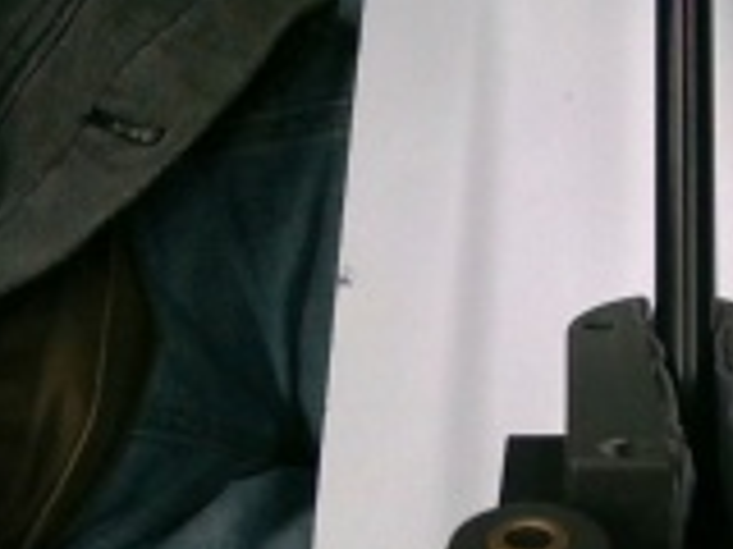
### Next: point <634, 52> or point <213, 322>, which is closer to the camera? Answer in a sentence.
That would be point <634, 52>.

### Please tell me the depth of point <391, 468> as seen from the camera. Round it. Tell me briefly.
18 centimeters, roughly.

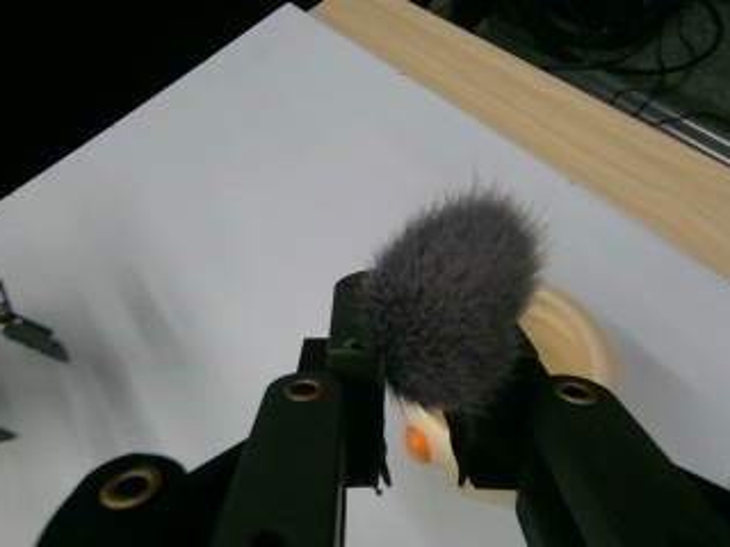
### Next: the fluffy makeup brush near <455, 301> or point <288, 76>, which is closer to the camera? Answer in a sentence.
That would be the fluffy makeup brush near <455, 301>.

### Please tell me the depth of point <398, 42> as seen from the camera. Round it. Tell me briefly.
54 centimeters, roughly.

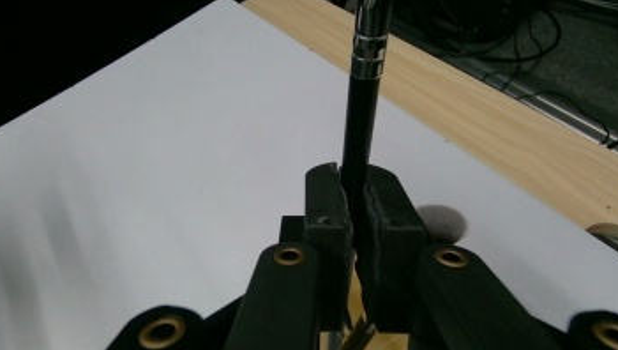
### Next: point <258, 30> or point <274, 204>, which is closer to the camera? Answer in a sentence.
That would be point <274, 204>.

### Please tell me the depth of point <617, 89> as seen from the camera. Round it. Tell me briefly.
120 centimeters, roughly.

